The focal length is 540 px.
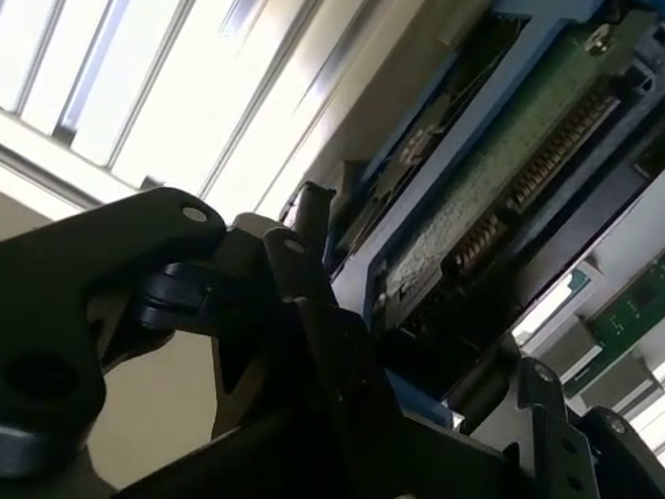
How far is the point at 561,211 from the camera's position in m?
0.092

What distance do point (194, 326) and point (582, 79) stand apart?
8.1cm

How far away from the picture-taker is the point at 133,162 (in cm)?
24.6

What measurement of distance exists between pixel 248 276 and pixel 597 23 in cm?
7.8

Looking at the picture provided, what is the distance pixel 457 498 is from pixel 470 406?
0.137 ft

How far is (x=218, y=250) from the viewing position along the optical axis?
4.22 inches

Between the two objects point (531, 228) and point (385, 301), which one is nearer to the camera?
point (531, 228)

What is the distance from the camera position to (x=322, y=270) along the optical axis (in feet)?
0.377

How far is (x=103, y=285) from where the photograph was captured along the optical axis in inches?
3.23

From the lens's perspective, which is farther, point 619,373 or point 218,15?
point 619,373

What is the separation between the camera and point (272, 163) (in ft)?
0.789

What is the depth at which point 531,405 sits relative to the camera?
0.334 feet

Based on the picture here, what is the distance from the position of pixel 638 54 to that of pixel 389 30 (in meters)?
0.141

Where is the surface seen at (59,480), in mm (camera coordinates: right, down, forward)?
(-31, 27, 63)

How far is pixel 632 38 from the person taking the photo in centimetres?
8.4

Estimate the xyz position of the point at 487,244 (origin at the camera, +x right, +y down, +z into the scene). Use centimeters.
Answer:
(2.9, -0.1, 10.0)

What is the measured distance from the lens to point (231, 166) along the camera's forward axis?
0.796ft

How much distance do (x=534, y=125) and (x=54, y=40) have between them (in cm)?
20.2

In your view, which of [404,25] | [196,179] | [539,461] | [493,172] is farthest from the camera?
[196,179]

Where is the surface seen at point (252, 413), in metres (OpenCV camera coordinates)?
(-0.014, 0.028, 0.093)

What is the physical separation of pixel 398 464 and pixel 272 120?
18.4 centimetres

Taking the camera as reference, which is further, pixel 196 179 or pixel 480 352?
pixel 196 179

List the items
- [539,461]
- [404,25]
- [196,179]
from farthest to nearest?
[196,179] → [404,25] → [539,461]
